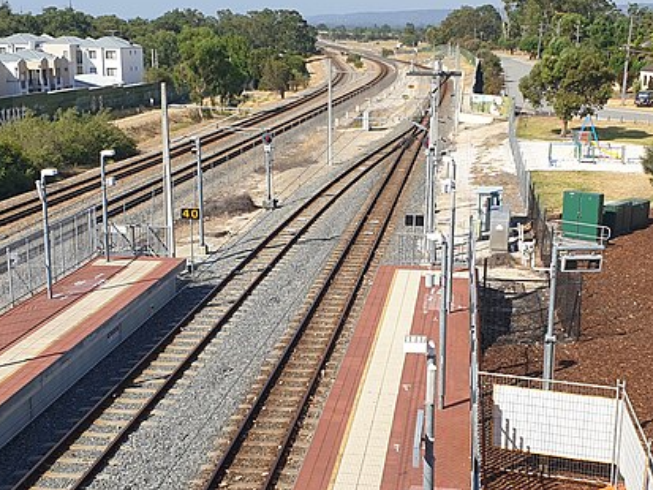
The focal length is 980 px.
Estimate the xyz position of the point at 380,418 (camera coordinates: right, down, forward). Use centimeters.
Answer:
(83, 266, 1491)

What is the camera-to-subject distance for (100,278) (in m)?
22.7

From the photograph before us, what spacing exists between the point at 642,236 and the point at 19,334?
1960cm

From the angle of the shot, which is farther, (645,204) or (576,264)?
(645,204)

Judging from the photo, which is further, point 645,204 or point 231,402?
point 645,204

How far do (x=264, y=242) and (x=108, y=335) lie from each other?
9832 mm

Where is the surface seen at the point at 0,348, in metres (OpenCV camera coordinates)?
(-5.80, 1.85, 17.56)

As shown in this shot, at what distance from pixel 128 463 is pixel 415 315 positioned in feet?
26.3

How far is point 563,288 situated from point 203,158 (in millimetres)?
24681

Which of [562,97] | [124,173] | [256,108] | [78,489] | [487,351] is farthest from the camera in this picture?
[256,108]

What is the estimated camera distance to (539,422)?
1444 centimetres

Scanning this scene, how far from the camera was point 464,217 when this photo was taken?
3330 centimetres

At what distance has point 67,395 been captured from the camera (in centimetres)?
1674

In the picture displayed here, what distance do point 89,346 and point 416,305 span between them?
699 centimetres

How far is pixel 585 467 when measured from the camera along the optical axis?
14551 millimetres

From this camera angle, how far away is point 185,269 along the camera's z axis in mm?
25611

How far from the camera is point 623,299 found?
2305cm

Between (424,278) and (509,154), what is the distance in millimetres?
26882

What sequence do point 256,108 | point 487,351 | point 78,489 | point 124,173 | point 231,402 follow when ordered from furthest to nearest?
point 256,108 > point 124,173 > point 487,351 > point 231,402 > point 78,489

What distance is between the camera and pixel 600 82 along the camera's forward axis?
5429 cm

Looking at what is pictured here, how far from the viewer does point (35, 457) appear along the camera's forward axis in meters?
14.2

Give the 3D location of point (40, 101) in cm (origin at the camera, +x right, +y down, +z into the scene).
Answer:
(-2135, -1065, 7436)

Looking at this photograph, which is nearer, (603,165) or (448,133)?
(603,165)
